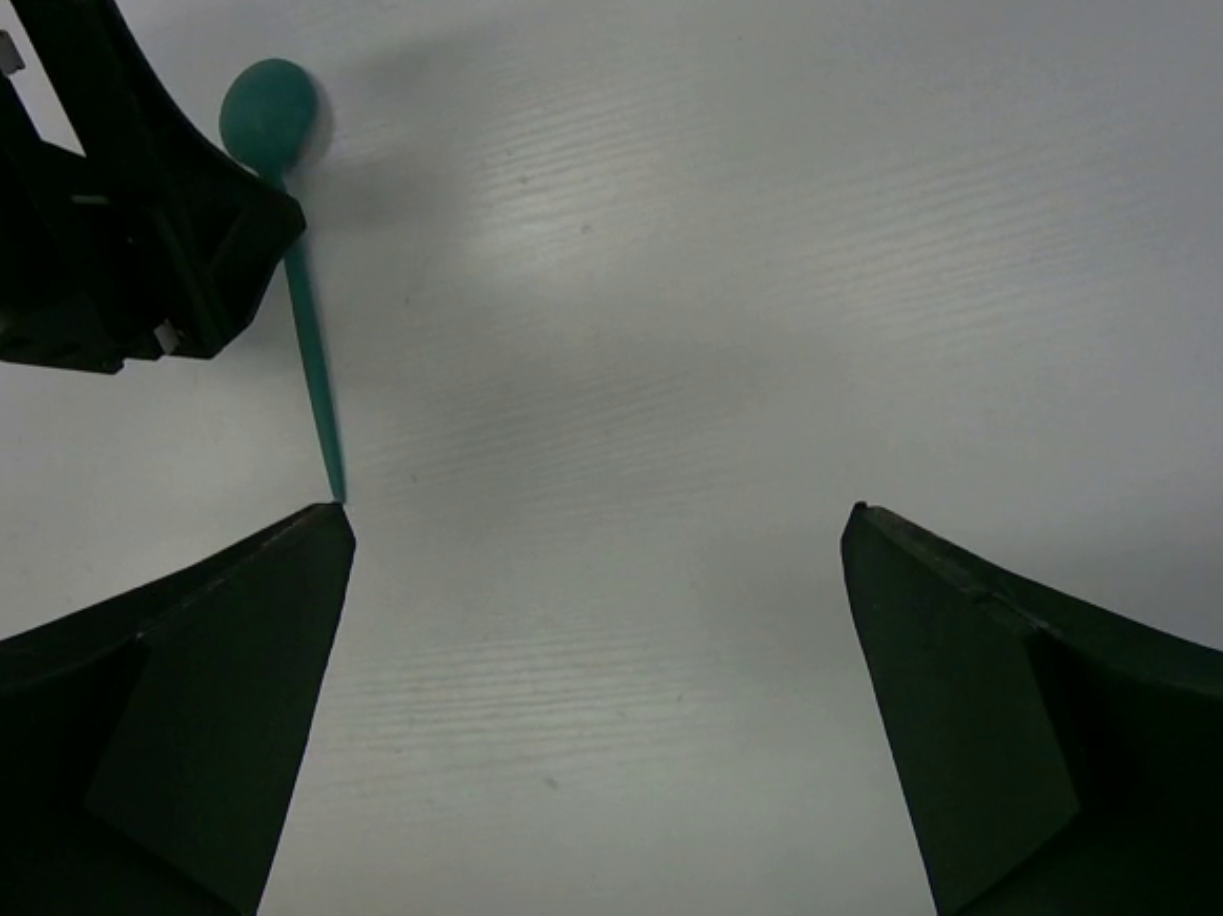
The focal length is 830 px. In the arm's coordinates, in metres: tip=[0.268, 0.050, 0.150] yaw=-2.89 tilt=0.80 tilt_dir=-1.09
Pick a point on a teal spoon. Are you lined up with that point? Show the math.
Teal spoon: at (268, 114)
Spot straight below the gripper: (693, 430)
Error right in the image ≈ -0.160 m
Error up in the image ≈ 0.118 m
Image right, in the arm's axes = (cos(yaw), sin(yaw)) = (cos(-2.89), sin(-2.89)) = (-0.969, -0.249)
Image up, in the arm's axes = (-sin(yaw), cos(yaw)) = (0.249, -0.969)
Move = error right × image right + error up × image up = -0.160 × (-0.969, -0.249) + 0.118 × (0.249, -0.969) = (0.184, -0.075) m
Target = tip + move = (0.268, 0.050) + (0.184, -0.075) = (0.452, -0.025) m
Length of the move = √(0.184² + (-0.075)²) = 0.199 m
Lined up (within 0.02 m)? 0.199 ≥ 0.02, so no
